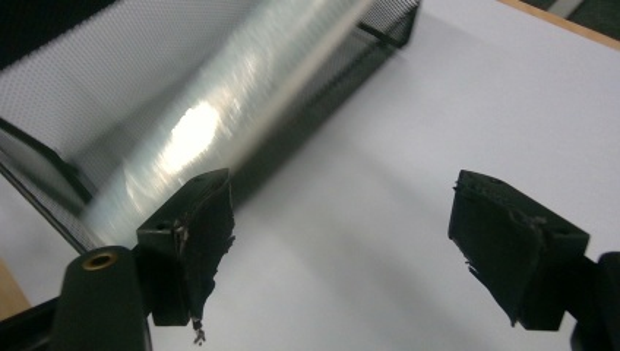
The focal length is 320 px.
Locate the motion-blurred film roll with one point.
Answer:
(198, 132)

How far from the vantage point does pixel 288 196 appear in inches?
10.21

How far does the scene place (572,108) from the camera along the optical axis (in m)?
0.280

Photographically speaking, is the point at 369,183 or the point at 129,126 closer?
the point at 369,183

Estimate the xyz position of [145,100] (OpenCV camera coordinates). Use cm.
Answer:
(-16.3, -7.5, 31.4)

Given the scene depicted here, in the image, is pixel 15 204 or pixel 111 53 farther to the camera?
pixel 111 53

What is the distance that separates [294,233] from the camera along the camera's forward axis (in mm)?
246

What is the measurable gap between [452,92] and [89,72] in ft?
1.149

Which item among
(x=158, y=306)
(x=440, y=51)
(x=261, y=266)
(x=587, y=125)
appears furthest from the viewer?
(x=440, y=51)

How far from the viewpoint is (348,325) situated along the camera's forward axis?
0.216 m

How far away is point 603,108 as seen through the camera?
10.94 inches

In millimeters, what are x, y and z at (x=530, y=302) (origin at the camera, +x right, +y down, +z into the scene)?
(50, 29, 71)

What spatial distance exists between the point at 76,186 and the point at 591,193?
414mm

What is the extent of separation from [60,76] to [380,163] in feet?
1.033

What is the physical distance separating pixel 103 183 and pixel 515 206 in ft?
0.996

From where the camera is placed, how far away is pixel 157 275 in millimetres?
65

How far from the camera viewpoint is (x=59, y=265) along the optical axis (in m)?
0.246

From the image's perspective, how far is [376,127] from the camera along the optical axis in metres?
0.283
